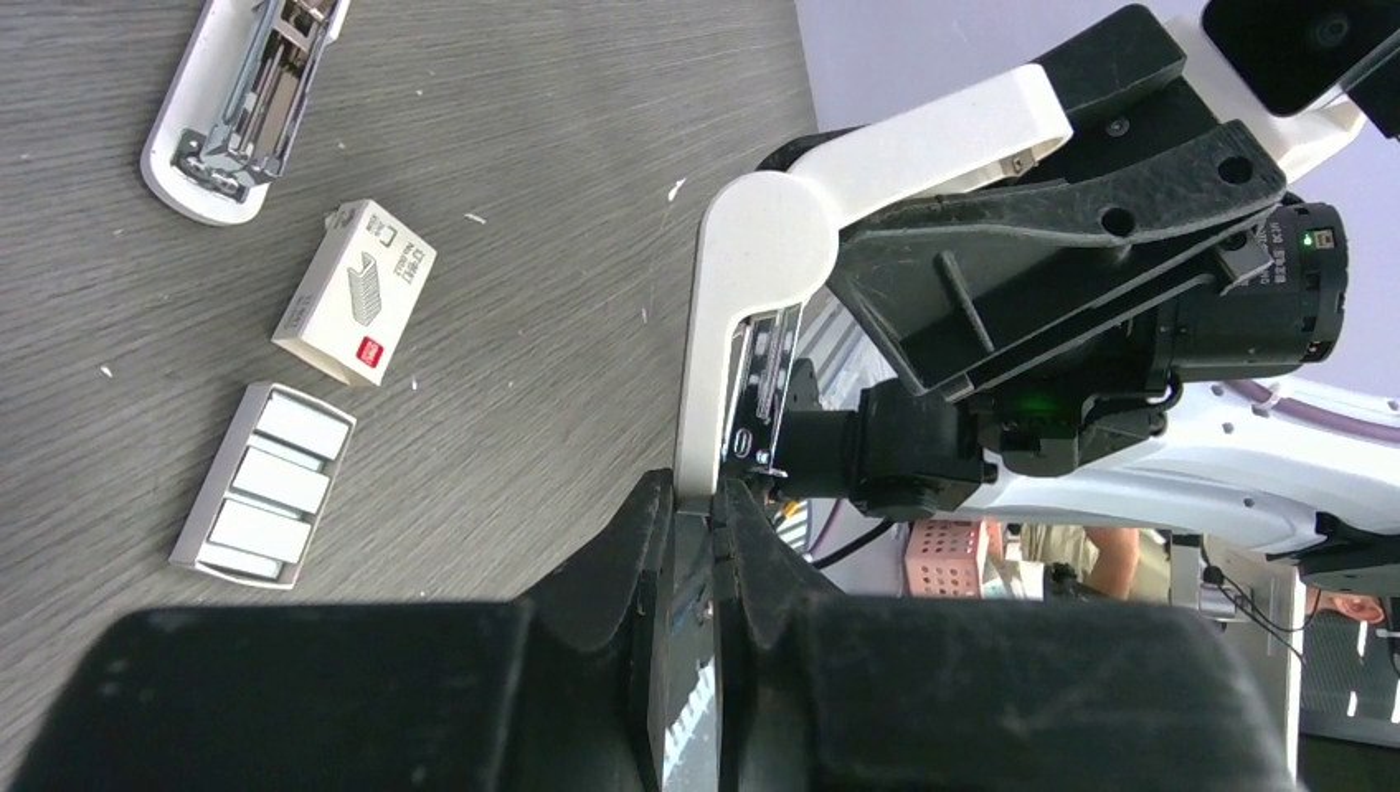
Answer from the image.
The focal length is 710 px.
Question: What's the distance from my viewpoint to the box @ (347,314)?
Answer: 22.5 centimeters.

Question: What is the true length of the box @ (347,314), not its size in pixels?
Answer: 5.7 centimeters.

